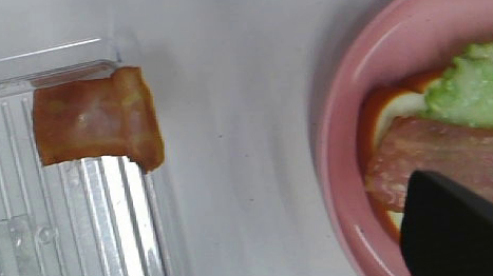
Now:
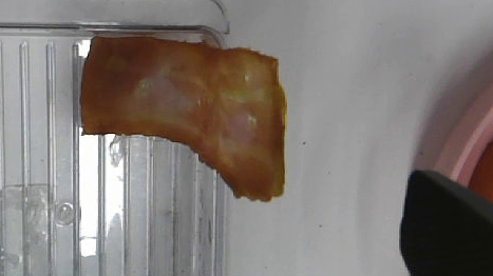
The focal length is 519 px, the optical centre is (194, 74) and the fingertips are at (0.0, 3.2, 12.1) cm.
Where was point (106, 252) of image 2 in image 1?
[84, 258]
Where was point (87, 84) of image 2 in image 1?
[37, 126]
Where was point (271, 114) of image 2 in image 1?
[144, 104]
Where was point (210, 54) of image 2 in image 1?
[111, 79]
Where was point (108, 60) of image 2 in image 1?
[49, 105]
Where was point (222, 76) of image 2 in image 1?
[119, 92]
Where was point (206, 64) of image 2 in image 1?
[113, 88]
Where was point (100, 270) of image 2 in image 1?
[83, 274]
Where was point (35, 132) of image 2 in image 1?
[7, 174]
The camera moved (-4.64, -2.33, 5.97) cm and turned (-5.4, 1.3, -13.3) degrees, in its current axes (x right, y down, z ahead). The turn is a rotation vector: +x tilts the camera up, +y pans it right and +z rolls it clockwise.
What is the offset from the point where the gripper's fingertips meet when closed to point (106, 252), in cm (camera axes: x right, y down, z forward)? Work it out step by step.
Match in image 1: (84, 258)
Lens distortion: small
With the camera's turn undone = (84, 258) rotated by (5.4, -1.3, 13.3) degrees = (42, 175)
Parallax in y = 175 - 252 = -77 px
Pixels from centre = 175 - 74 = 101 px
Depth = (focal length * move down - pixels from centre * move ahead) / parallax = (519 * (-2.33) - 101 * 5.97) / (-77) = (-1209.27 - 602.97) / (-77) = -1812.24 / (-77) = 23.5 cm
Right of the camera = (x - centre x) * depth / focal length = (106 - 194) * 23.5 / 519 = -4.0 cm
Down from the camera = (y - centre y) * depth / focal length = (252 - 74) * 23.5 / 519 = 8.1 cm
From the fingertips = (right, down, depth) - fingertips = (-4.0, 8.1, 23.5) - (0.0, 3.2, 12.1) = (-4.0, 4.9, 11.4) cm
Between the fingers? no
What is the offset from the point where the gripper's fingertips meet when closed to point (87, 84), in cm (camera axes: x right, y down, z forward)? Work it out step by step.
Match in image 1: (37, 126)
Lens distortion: small
With the camera's turn undone = (37, 126) rotated by (5.4, -1.3, 13.3) degrees = (22, 39)
Parallax in x = 22 - 87 = -65 px
Pixels from centre = 22 - 194 = -172 px
Depth = (focal length * move right - pixels from centre * move ahead) / parallax = (519 * (-4.64) - (-172) * 5.97) / (-65) = (-2408.16 - (-1026.84)) / (-65) = -1381.32 / (-65) = 21.3 cm
Right of the camera = (x - centre x) * depth / focal length = (87 - 194) * 21.3 / 519 = -4.4 cm
Down from the camera = (y - centre y) * depth / focal length = (84 - 74) * 21.3 / 519 = 0.4 cm
From the fingertips = (right, down, depth) - fingertips = (-4.4, 0.4, 21.3) - (0.0, 3.2, 12.1) = (-4.4, -2.8, 9.2) cm
Between the fingers? no
